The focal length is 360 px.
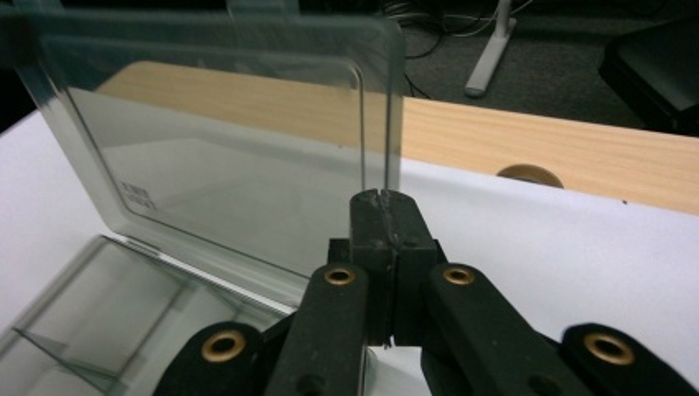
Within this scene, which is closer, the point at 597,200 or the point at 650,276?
the point at 650,276

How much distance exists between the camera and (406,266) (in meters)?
0.080

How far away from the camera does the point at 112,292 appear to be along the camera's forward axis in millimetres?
199

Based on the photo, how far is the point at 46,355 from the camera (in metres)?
0.191

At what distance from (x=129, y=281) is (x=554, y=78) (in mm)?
1448

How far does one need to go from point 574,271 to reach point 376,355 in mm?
121

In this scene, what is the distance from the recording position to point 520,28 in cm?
148.7

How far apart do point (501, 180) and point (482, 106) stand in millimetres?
1109

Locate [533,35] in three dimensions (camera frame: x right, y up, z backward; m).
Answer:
(0.746, 0.654, -1.440)

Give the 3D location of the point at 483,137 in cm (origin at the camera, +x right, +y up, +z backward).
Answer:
(11.6, 5.1, -30.8)

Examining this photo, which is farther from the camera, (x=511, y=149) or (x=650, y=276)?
(x=511, y=149)

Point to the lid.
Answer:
(223,155)

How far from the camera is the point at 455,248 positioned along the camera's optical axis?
0.224 m

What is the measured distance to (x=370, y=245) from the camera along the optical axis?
80 millimetres

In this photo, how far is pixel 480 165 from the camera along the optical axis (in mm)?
290

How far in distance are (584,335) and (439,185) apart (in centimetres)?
20.3

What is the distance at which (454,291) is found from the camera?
2.63 inches
